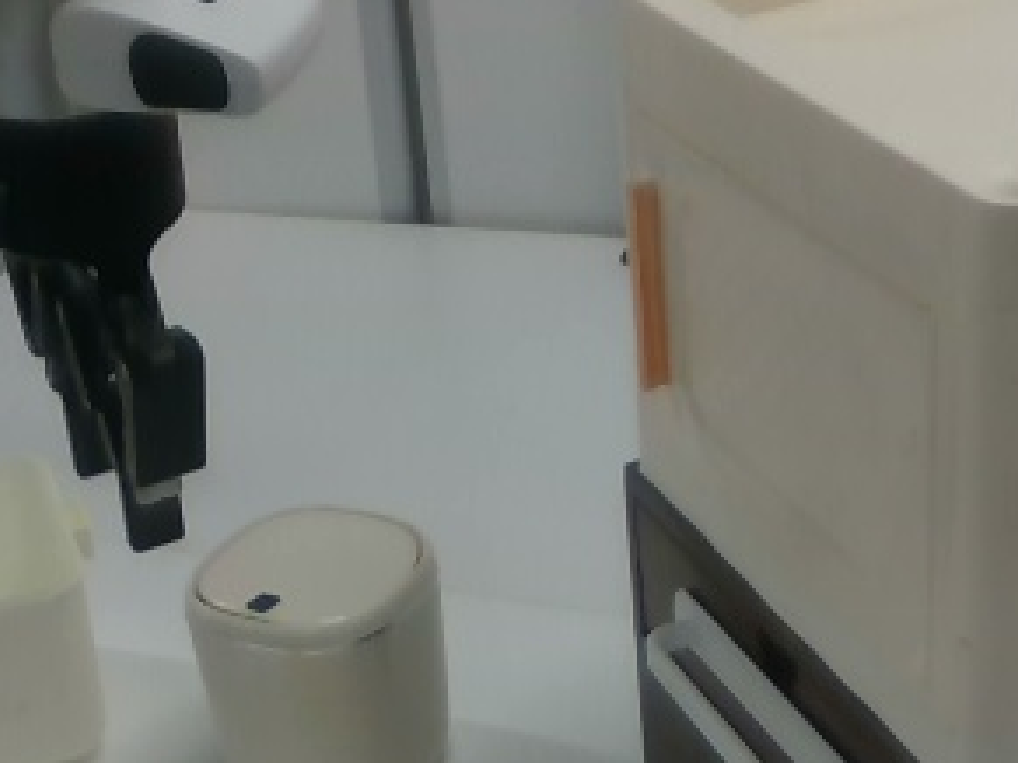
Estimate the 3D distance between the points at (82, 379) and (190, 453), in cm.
4.7
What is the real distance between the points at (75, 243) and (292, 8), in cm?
10.6
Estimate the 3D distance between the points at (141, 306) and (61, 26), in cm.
10.6
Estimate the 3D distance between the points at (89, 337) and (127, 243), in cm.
4.5
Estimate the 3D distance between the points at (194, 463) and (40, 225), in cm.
10.0
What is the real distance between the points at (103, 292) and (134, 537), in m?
0.104
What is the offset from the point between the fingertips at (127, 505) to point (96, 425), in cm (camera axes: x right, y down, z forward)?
-1.3, -3.2, 0.5
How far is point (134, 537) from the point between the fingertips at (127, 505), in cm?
3.6
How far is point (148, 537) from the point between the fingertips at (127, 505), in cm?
4.2
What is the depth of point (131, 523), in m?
0.787
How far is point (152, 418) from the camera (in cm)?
72.7
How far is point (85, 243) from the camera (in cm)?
70.9
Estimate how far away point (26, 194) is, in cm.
69.9
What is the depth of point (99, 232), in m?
0.709
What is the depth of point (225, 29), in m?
0.653
